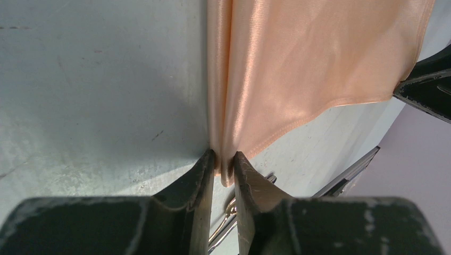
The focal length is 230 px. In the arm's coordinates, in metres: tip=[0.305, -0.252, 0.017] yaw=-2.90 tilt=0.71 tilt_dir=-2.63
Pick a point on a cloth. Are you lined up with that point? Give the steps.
Cloth: pixel (307, 56)
Spot straight below the gripper: (224, 155)
Error right in the picture ~ 0.080 m
Error up in the picture ~ 0.045 m
Picture right, in the arm's axes = (cos(yaw), sin(yaw)) = (cos(-2.90), sin(-2.90)) = (-0.971, -0.239)
Picture up, in the arm's axes = (-sin(yaw), cos(yaw)) = (0.239, -0.971)
Move = error right * picture right + error up * picture up = 0.080 * (-0.971, -0.239) + 0.045 * (0.239, -0.971) = (-0.067, -0.063) m
Goal = tip + move = (0.305, -0.252) + (-0.067, -0.063) = (0.238, -0.315) m
Length of the move = sqrt((-0.067)**2 + (-0.063)**2) = 0.092 m
Lined up (within 0.02 m)? 0.092 >= 0.02, so no
